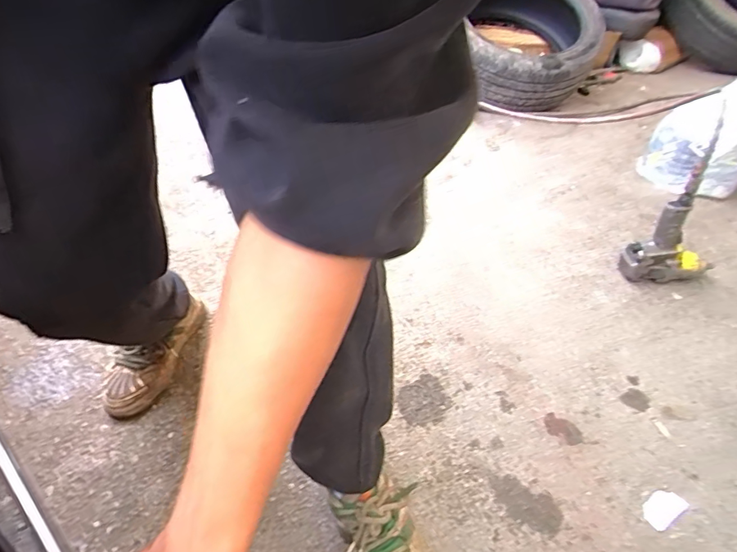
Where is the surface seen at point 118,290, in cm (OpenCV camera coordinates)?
(-26.8, 1.5, 48.3)

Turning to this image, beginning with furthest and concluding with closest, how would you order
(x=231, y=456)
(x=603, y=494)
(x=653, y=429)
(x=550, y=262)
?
(x=550, y=262), (x=653, y=429), (x=603, y=494), (x=231, y=456)

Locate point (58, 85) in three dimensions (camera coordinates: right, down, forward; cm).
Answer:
(-24.2, -14.9, 35.0)

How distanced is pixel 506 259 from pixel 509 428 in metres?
0.490

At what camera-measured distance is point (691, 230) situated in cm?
118.9

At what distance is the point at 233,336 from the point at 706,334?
1.008m

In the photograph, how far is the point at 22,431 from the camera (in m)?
0.775

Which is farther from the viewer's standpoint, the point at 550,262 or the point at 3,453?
the point at 550,262

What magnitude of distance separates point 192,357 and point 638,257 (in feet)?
3.196

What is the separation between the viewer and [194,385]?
33.31 inches

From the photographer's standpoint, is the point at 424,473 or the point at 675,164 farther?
the point at 675,164

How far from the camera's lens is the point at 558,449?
722 millimetres

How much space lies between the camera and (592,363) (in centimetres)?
85.9

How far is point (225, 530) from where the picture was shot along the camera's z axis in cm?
25.8

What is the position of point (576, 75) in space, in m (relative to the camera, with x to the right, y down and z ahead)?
(0.678, -0.655, 1.462)

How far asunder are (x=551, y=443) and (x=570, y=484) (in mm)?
65

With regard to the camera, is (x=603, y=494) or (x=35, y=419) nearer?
(x=603, y=494)

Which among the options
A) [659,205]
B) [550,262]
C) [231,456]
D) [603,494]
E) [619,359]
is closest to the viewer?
[231,456]

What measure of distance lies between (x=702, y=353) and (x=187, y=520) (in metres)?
0.973

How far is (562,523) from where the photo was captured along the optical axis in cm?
64.4

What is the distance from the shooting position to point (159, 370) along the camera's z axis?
2.697ft

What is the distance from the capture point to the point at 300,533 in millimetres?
648

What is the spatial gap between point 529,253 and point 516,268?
0.391 ft
